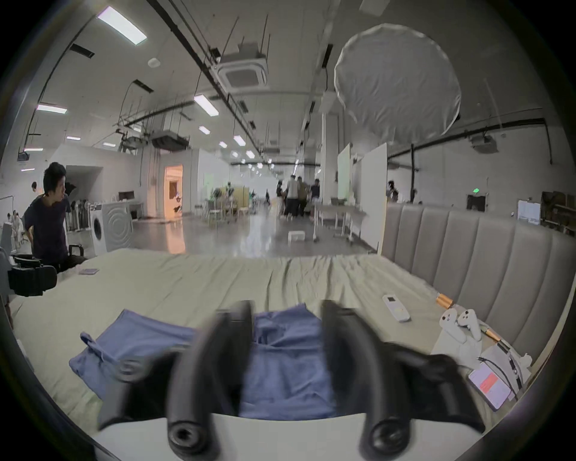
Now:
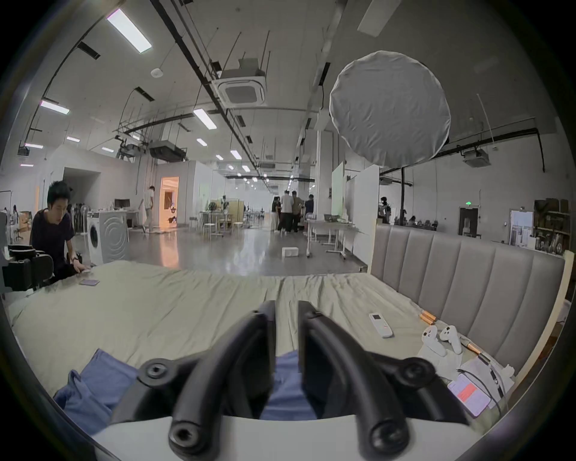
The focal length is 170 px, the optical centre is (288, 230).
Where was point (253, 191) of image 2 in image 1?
[258, 178]
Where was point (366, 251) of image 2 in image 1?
[374, 236]
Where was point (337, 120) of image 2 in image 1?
[343, 95]
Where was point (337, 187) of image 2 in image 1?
[343, 171]
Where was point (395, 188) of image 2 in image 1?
[402, 174]
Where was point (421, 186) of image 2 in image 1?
[428, 172]
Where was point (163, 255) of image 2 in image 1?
[169, 244]
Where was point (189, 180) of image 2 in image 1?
[193, 169]
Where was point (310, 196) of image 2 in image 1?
[316, 181]
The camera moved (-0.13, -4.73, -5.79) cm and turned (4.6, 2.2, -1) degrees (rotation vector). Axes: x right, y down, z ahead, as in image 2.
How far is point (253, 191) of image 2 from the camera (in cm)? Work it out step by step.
Same point in image 1: (258, 178)
Lens distortion: small
With the camera's turn undone = (258, 178) rotated by (-4.6, -2.2, 1) degrees = (253, 192)
Shift in y = 192 - 191 = 1 px, too small to triangulate
Depth ~ 745.6 cm
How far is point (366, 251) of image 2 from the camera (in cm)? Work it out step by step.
Same point in image 1: (374, 236)
Lens distortion: too large to triangulate
Depth ~ 279.5 cm
